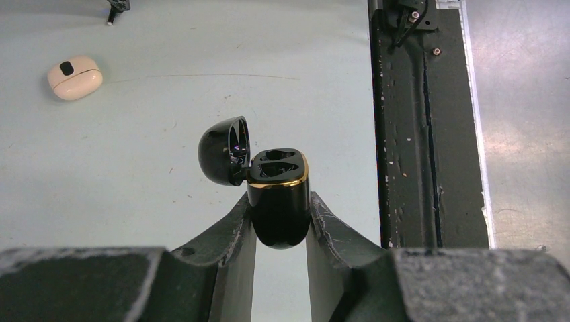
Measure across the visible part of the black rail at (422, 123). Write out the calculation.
True size ≈ 12.7 cm
Edge pixels: (375, 126), (474, 121)
Apparent size = √((474 - 375)² + (126 - 121)²) = 99 px
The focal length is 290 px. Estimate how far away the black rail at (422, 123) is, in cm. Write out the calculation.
Depth = focal length × true size / apparent size = 290 × 12.7 / 99 = 37.2 cm
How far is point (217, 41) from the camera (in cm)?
37.0
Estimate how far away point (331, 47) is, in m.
0.379
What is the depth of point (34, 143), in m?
0.328
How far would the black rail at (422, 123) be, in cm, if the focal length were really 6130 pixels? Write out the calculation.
Depth = focal length × true size / apparent size = 6130 × 12.7 / 99 = 786.4 cm
